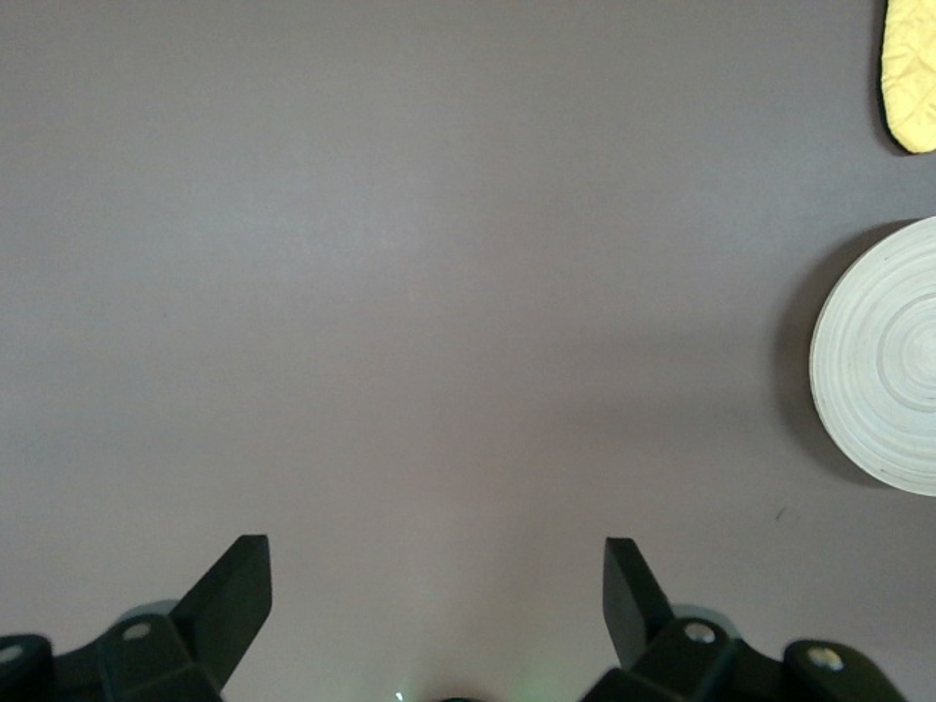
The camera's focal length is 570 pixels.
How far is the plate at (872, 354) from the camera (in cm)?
60.8
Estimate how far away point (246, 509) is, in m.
0.686
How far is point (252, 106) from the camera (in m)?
0.614
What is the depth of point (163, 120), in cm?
62.1
